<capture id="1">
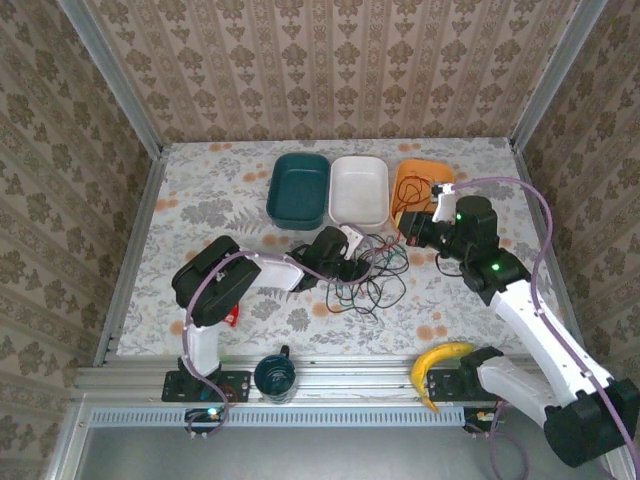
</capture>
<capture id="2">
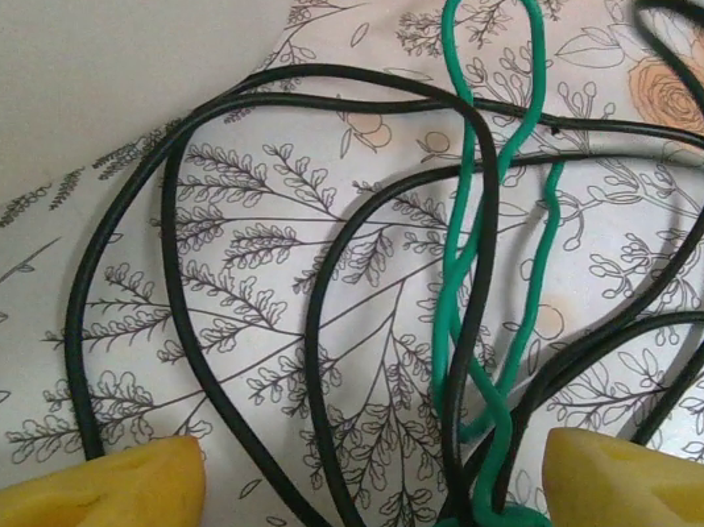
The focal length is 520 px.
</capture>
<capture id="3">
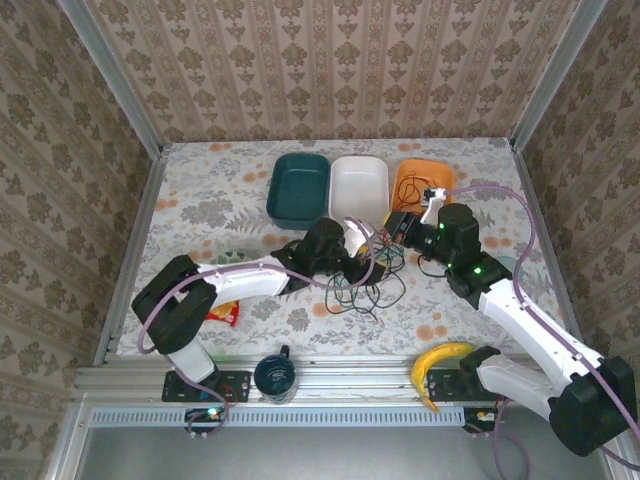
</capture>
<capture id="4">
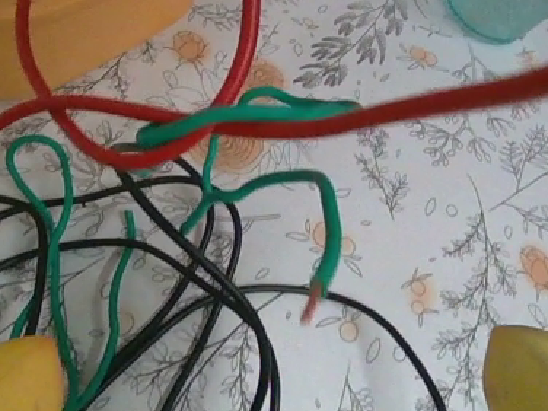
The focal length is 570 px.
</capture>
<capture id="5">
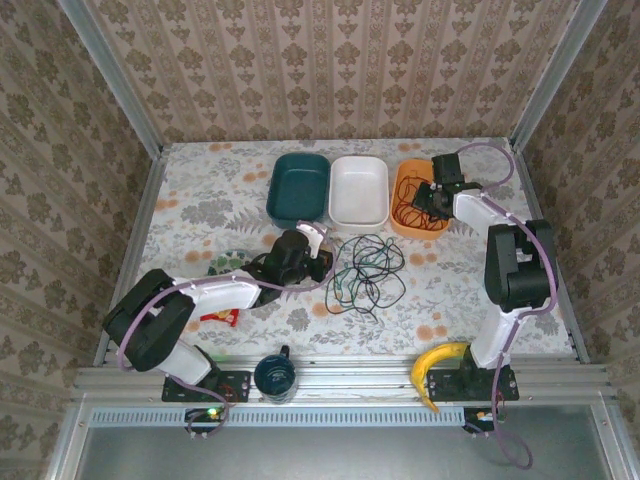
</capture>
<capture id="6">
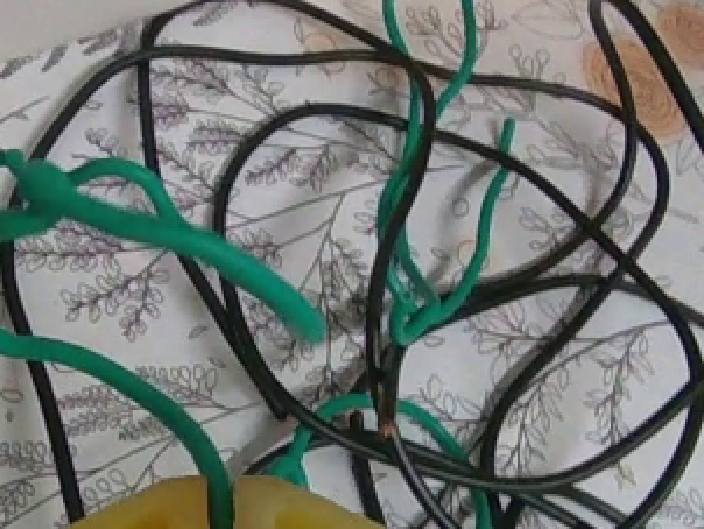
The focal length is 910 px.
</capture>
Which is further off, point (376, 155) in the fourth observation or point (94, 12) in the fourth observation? point (376, 155) in the fourth observation
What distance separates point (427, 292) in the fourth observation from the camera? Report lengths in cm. 25.4 cm
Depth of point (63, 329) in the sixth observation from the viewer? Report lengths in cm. 18.4 cm
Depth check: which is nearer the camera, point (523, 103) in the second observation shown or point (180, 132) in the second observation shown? point (180, 132) in the second observation shown
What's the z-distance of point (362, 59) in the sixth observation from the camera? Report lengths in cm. 24.9 cm
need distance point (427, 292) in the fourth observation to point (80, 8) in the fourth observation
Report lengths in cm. 18.4 cm
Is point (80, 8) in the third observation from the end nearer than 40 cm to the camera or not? yes
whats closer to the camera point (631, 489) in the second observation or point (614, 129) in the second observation point (631, 489) in the second observation
